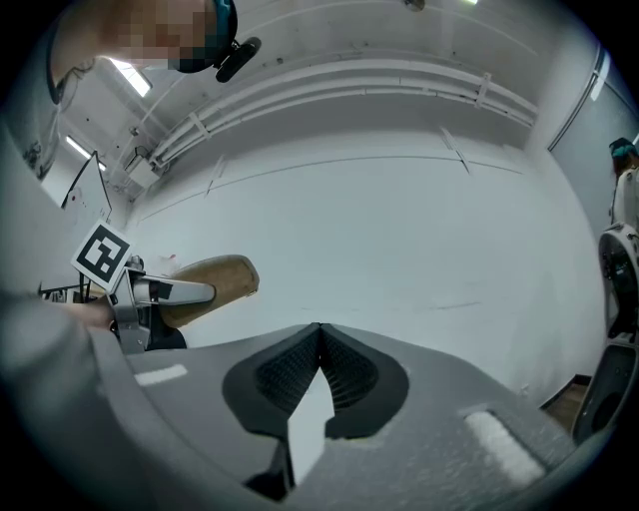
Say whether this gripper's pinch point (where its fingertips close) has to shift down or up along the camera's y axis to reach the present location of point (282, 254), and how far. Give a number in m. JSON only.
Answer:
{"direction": "up", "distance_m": 0.048}

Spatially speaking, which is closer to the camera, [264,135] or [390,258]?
[390,258]

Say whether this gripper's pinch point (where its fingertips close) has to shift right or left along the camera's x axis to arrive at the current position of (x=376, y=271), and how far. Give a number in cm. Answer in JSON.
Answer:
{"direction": "right", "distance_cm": 29.8}

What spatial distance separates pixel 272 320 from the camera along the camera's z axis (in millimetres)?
778

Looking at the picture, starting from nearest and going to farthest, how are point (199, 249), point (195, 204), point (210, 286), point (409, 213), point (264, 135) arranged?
point (210, 286)
point (409, 213)
point (199, 249)
point (195, 204)
point (264, 135)

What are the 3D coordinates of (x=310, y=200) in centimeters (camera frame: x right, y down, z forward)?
(-6.7, -35.2, 96.9)

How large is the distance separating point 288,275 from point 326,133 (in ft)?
4.467

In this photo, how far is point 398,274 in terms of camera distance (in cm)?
71.4

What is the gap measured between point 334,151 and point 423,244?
3.135 ft

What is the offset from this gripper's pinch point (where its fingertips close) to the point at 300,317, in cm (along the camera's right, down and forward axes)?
(-9.9, 28.8, 64.8)

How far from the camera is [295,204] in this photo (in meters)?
0.985

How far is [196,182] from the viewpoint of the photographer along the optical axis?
1.474 metres

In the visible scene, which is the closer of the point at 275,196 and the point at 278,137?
the point at 275,196

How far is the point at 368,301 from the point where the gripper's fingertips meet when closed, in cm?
67.7

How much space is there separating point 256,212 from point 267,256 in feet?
1.252

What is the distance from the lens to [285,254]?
88.6cm

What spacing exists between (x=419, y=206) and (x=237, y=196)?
137.7 cm

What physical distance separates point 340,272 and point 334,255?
10.5cm

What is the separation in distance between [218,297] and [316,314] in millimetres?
614

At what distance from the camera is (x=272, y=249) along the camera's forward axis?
0.915 meters

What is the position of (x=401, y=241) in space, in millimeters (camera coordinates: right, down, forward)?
(444, -66, 761)

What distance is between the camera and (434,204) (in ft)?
2.552

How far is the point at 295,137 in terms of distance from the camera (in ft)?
4.274

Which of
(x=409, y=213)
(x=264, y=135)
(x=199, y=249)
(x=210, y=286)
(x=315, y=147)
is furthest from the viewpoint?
(x=264, y=135)

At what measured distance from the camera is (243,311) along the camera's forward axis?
831 mm

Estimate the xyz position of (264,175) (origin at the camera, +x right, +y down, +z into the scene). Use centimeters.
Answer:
(-47.6, -66.3, 115.7)

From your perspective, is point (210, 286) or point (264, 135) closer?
point (210, 286)
